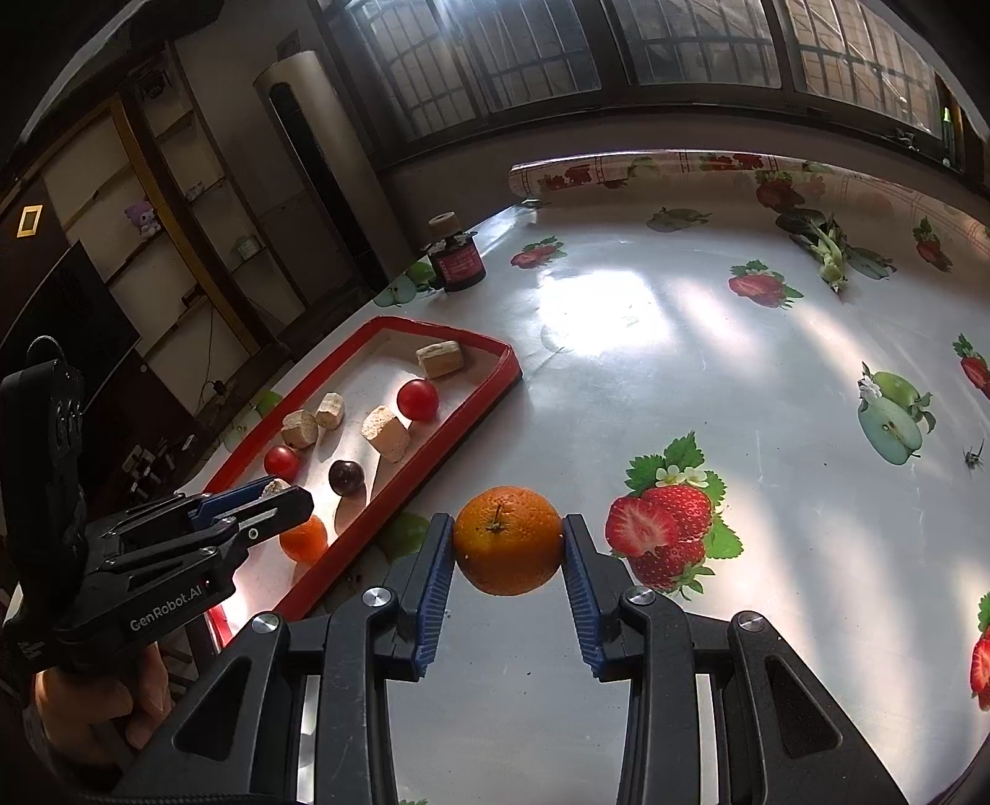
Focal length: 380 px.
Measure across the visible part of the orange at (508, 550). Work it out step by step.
Real size ≈ 3.4 cm
Edge pixels: (508, 486), (508, 596)
Size in pixels = 596 - 486 = 110 px
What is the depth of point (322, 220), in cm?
169.2
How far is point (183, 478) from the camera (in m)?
1.280
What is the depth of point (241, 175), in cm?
126.0
